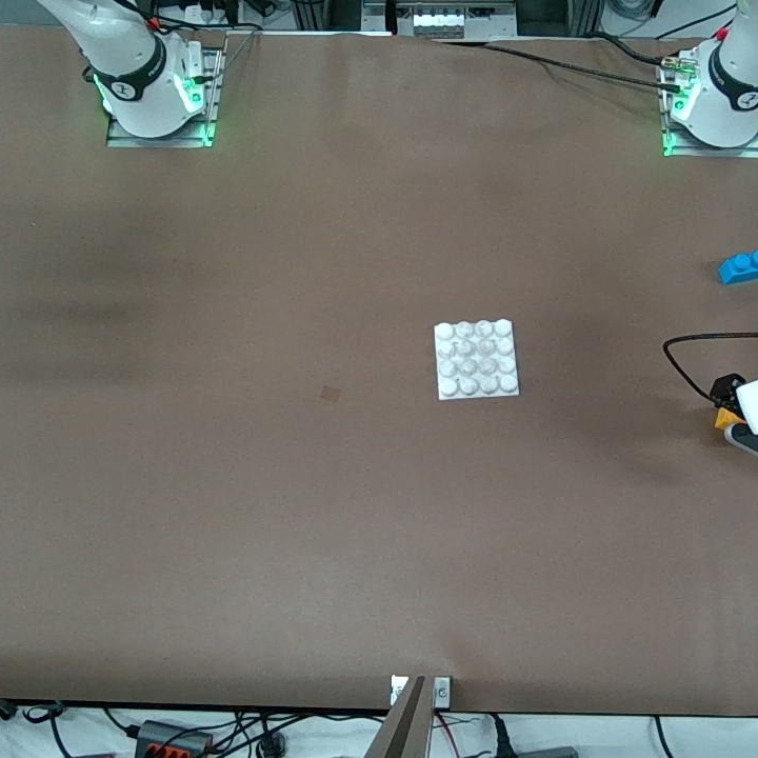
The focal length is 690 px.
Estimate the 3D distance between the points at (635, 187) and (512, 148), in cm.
23.3
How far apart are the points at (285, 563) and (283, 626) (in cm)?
8.9
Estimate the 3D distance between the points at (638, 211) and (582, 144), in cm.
16.6
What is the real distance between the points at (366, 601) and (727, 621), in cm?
52.1
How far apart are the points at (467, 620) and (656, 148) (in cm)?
89.1
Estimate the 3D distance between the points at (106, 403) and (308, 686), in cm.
54.5
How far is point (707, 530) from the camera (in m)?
1.033
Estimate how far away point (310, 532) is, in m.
1.038
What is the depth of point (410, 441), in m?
1.084
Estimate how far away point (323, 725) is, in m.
0.960
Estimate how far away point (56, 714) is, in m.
0.959
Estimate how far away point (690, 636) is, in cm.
98.7
